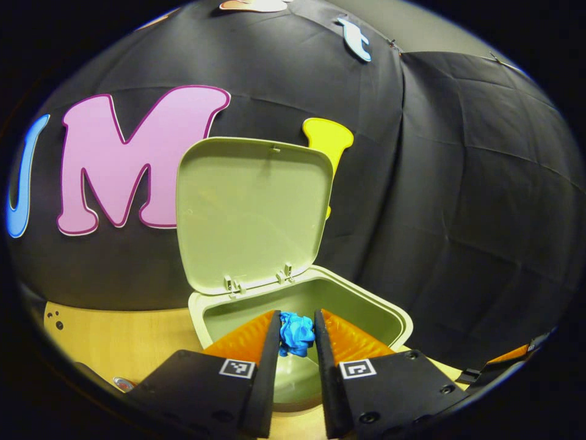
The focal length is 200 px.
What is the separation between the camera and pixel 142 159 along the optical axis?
0.25 metres

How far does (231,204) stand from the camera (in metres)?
0.20

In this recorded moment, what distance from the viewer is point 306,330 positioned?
11.0 cm

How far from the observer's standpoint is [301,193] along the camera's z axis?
24.9cm

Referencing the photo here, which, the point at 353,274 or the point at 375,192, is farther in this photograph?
the point at 353,274

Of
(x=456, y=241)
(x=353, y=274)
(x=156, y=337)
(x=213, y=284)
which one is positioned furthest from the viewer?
(x=353, y=274)

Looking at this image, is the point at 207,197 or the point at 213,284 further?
the point at 213,284

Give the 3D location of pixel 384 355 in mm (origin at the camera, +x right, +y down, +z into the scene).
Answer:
(41, 69, 60)

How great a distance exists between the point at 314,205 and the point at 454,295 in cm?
62.8

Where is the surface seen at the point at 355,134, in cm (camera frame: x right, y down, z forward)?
(16.0, -25.1, 44.4)

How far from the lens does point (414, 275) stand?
54.5 cm

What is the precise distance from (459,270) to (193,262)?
68.9cm

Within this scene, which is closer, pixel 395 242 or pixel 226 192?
pixel 226 192

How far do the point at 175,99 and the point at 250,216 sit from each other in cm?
28.5

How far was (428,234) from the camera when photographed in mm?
509

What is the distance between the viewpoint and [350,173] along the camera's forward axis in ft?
1.59

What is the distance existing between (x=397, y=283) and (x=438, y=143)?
1.843 ft

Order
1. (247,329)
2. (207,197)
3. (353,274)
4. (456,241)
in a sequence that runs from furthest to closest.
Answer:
(353,274)
(456,241)
(207,197)
(247,329)

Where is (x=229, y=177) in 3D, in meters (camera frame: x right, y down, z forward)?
(-0.064, -0.049, 0.186)

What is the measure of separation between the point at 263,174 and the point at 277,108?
8.78 inches

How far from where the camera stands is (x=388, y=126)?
501 millimetres

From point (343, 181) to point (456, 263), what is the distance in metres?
0.47

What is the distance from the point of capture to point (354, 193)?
525 mm
